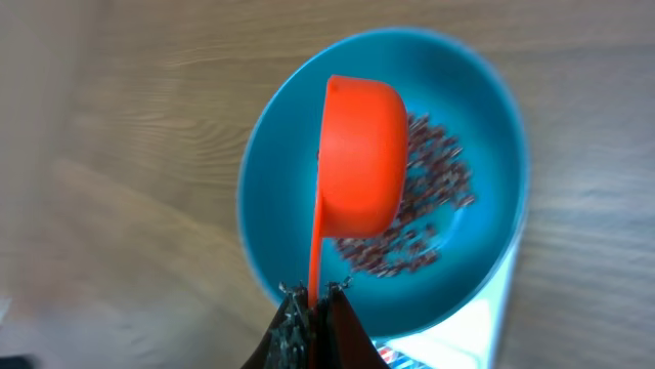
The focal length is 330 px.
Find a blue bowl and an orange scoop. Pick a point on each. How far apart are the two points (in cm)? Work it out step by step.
Blue bowl: at (448, 86), depth ≈ 19.3 cm
Orange scoop: at (362, 148), depth ≈ 9.5 cm
Offset in the image plane ≈ 7.7 cm
Depth offset = 19.3 - 9.5 = 9.8 cm
Distance = sqrt(offset in the image plane^2 + depth offset^2) = sqrt(7.7^2 + 9.8^2) = 12.5 cm
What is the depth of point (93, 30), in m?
0.711
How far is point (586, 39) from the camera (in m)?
0.221
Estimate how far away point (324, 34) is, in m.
0.353
